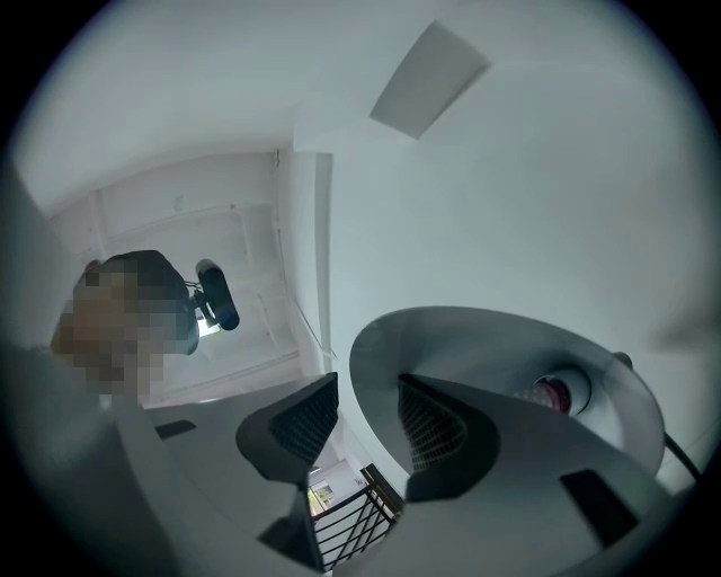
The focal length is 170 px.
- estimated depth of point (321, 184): 0.63 m
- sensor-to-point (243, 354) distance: 2.01 m
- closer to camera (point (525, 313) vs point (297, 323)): Point (525, 313)
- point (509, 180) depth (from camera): 0.19 m
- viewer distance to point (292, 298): 1.64 m
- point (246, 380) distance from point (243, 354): 0.68 m
